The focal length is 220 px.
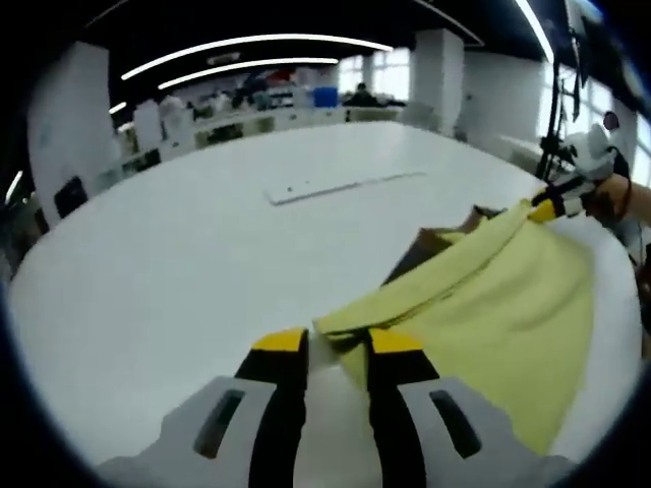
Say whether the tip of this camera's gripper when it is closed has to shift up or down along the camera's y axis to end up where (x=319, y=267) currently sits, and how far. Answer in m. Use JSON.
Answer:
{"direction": "up", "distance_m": 0.026}

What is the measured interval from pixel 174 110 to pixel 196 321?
169.59 inches

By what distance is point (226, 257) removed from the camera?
0.185 metres

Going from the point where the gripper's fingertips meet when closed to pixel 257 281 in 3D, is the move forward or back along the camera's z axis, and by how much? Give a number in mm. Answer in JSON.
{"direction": "forward", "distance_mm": 38}

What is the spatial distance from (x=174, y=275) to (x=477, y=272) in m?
0.273

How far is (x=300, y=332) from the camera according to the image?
9.9 centimetres

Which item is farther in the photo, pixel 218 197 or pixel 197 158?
pixel 197 158

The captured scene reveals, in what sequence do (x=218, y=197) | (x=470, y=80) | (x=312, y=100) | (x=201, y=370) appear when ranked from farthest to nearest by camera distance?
(x=470, y=80) → (x=312, y=100) → (x=218, y=197) → (x=201, y=370)

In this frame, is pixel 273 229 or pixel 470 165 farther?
pixel 470 165

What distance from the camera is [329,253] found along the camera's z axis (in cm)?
18.8

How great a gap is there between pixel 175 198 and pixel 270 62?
6.448m

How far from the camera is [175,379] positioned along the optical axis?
0.089m

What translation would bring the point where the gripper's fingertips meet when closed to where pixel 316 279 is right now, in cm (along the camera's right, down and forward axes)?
(-1.0, -1.9, 4.1)

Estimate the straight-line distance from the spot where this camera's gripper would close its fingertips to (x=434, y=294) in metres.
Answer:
0.074

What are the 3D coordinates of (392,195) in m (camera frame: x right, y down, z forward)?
(0.078, -0.057, 0.278)

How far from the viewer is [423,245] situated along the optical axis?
187mm

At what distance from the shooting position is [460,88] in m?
3.000

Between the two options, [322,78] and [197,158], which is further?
[322,78]

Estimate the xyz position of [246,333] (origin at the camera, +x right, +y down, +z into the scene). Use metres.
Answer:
(-0.058, 0.063, 0.125)

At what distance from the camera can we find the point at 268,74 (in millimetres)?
4505

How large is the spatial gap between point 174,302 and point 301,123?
2161 mm

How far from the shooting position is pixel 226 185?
328 millimetres

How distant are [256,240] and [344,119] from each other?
7.681 feet

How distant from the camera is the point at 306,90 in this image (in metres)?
2.224

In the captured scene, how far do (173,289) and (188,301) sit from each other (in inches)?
1.07

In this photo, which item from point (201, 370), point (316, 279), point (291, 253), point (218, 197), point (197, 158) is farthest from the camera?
point (197, 158)

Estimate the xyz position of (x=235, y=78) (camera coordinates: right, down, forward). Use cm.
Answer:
(-266.4, -432.4, 422.5)
